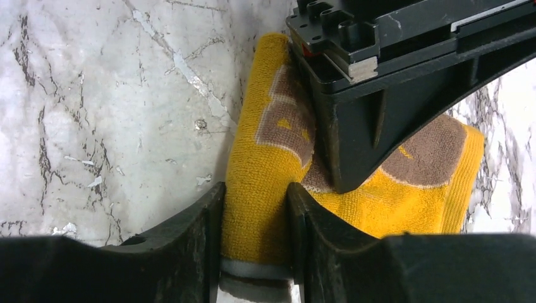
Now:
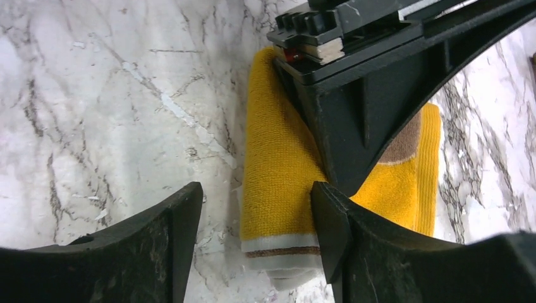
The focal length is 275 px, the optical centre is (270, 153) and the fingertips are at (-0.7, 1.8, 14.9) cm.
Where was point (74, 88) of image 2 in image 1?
[75, 34]
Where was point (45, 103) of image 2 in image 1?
[39, 47]
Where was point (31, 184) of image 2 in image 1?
[18, 139]
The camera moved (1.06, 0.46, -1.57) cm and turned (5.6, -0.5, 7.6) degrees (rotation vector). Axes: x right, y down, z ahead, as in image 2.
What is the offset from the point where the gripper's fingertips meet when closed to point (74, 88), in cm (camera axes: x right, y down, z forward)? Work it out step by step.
Same point in image 1: (75, 34)
Lens distortion: small
With the camera's turn undone = (75, 34) rotated by (-5.6, 0.5, -7.6) degrees = (73, 90)
Shift in y = 90 - 88 = 2 px, too small to triangulate
Depth by eye ≈ 14.7 cm
Right of the camera = (x - centre x) * depth / focal length = (74 - 270) * 14.7 / 275 = -10.5 cm
Down from the camera = (y - centre y) * depth / focal length = (88 - 153) * 14.7 / 275 = -3.5 cm
From the fingertips = (right, down, depth) - fingertips = (-10.5, -3.5, 14.7) - (-0.7, 1.8, 14.9) = (-9.8, -5.3, -0.2) cm
Would closing now pinch that exact spot? no
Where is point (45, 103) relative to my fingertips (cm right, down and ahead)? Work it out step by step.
Same point in image 1: (39, 47)
Lens distortion: small
With the camera's turn undone = (39, 47) rotated by (-5.6, 0.5, -7.6) degrees = (39, 107)
Shift in x = 39 - 45 = -6 px, too small to triangulate
Depth by eye ≈ 14.1 cm
Right of the camera ≈ -11.7 cm
Down from the camera ≈ -2.6 cm
From the fingertips = (right, down, depth) - fingertips = (-11.7, -2.6, 14.1) - (-0.7, 1.8, 14.9) = (-11.0, -4.4, -0.8) cm
Would closing now pinch that exact spot? no
